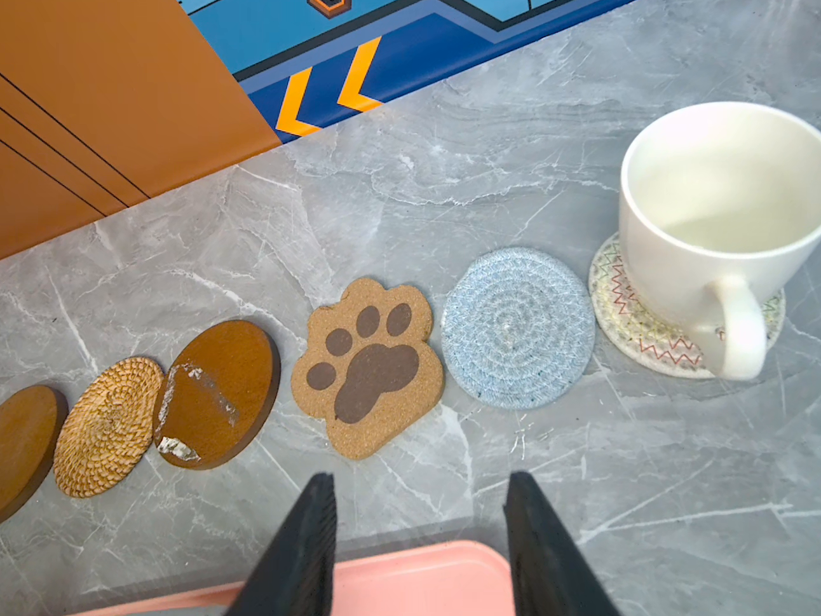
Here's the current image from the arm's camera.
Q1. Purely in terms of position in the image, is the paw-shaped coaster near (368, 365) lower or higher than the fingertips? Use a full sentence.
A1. In the image, the paw-shaped coaster near (368, 365) appears higher than the fingertips.

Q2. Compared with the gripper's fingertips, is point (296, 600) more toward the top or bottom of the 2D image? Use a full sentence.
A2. Point (296, 600) is closer to the bottom edge than the gripper's fingertips.

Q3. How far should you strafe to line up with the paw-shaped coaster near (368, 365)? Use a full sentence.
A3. The left-right offset of the paw-shaped coaster near (368, 365) with respect to the end effector is 0.040 m left.

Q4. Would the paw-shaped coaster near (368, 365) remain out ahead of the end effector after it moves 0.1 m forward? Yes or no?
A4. Yes

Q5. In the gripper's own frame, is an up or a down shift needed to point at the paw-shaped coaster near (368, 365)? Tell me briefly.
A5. The gripper should go down.

